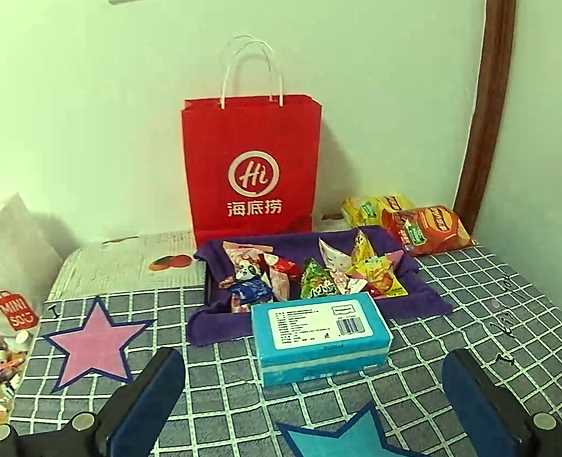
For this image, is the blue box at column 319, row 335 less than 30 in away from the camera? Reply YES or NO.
YES

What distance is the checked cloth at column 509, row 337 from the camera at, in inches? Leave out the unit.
15.7

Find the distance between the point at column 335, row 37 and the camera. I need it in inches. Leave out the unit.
22.5

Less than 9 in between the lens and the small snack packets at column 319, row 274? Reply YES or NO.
NO

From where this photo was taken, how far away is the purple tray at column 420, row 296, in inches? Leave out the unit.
17.8

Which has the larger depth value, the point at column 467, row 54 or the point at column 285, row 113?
point at column 467, row 54

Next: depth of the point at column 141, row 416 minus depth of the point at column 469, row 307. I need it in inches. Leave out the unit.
-15.3

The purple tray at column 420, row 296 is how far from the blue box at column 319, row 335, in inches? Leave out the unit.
7.4

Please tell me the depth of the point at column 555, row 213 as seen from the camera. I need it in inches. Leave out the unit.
21.8

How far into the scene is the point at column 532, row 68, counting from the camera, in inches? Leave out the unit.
21.2

